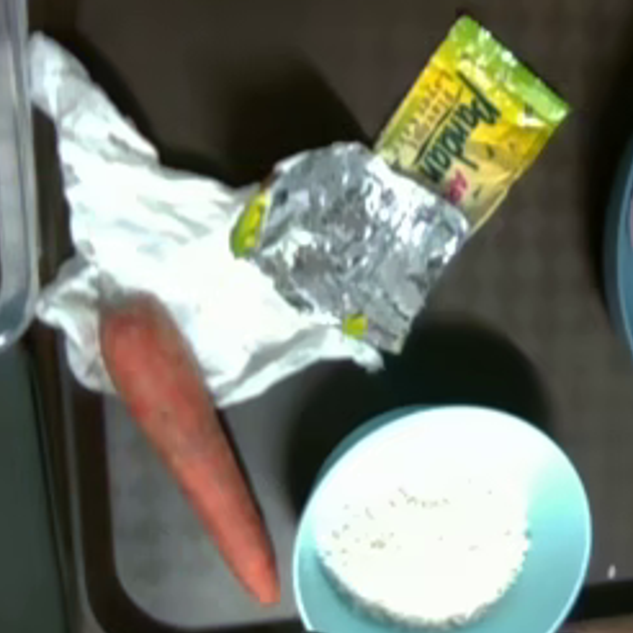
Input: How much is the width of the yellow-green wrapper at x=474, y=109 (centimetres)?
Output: around 5.6 cm
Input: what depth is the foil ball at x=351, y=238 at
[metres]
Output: around 0.306 m
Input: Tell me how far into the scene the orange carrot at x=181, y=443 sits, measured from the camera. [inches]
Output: around 12.0 in
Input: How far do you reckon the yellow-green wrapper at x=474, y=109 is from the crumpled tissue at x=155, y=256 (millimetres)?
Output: around 137 mm
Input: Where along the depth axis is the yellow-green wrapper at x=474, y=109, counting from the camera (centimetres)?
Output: around 33.4 cm
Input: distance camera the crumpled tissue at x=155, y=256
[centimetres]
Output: around 30.0 cm
